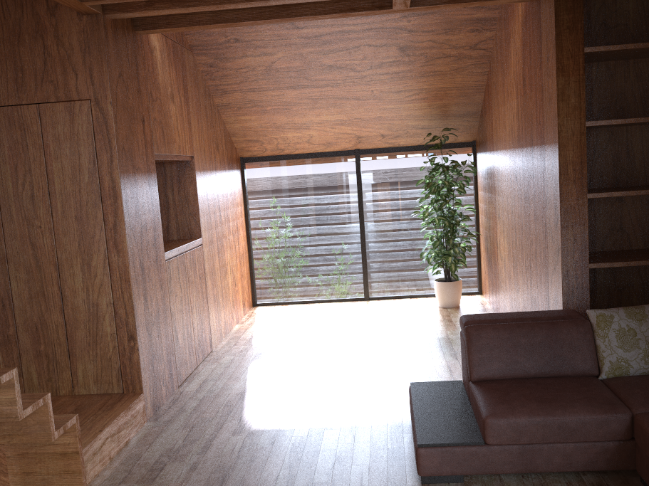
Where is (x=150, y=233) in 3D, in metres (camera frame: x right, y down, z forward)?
(-1.07, -0.06, 3.93)

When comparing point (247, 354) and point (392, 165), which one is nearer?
point (247, 354)

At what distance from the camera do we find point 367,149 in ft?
20.8

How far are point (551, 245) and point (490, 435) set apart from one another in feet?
4.39

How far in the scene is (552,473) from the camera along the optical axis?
8.96 ft

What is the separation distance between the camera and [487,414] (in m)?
2.68

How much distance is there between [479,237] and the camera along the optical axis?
6343 millimetres

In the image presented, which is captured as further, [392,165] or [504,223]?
[392,165]

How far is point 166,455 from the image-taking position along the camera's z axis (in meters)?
3.23

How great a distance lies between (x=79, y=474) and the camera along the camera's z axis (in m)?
2.92

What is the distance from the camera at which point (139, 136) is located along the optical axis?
3.85m

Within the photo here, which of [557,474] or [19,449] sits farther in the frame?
[19,449]

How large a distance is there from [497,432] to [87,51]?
284cm

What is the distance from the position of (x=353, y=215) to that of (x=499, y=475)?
397 cm

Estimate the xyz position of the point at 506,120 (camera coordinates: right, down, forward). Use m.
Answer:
(1.35, -0.91, 4.64)

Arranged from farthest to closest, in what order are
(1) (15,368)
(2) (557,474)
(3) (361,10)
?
(3) (361,10), (2) (557,474), (1) (15,368)

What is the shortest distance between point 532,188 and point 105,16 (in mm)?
2691

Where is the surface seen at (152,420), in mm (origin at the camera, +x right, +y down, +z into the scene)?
(-998, 1036, 3706)

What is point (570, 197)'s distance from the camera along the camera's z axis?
10.9 feet

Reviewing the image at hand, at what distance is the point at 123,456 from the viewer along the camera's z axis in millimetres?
3257

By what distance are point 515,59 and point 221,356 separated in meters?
3.05

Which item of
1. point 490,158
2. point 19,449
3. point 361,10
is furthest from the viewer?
point 490,158

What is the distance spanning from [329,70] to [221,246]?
177 cm
